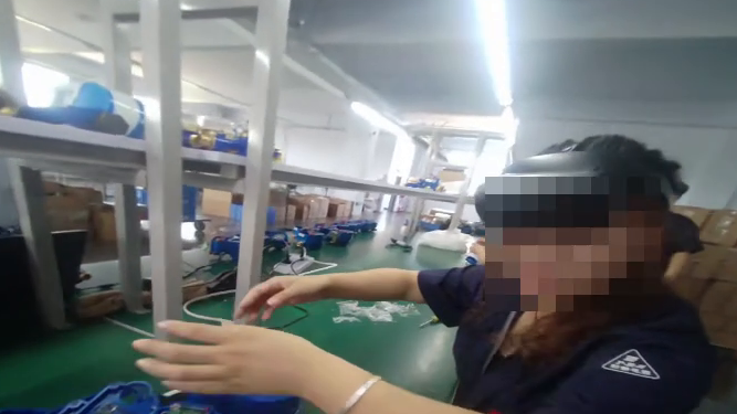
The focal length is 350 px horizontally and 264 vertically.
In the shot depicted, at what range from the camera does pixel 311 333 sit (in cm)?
76.1

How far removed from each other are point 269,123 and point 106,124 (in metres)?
0.22

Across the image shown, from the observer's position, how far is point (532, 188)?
47.3cm

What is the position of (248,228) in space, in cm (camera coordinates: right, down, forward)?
(-21.5, 5.1, 63.3)

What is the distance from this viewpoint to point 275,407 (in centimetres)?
38.7

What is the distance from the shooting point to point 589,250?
41.3cm

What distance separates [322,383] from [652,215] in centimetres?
42.2

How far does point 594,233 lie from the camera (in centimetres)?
41.8

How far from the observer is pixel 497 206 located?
494 mm

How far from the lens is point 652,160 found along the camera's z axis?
425mm

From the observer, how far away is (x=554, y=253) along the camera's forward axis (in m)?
0.43

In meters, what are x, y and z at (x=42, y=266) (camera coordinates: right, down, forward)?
(-0.635, 0.152, 0.660)

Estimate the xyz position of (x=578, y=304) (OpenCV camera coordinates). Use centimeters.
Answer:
(25.3, 15.3, 39.9)

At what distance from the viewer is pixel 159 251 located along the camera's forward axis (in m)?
0.51
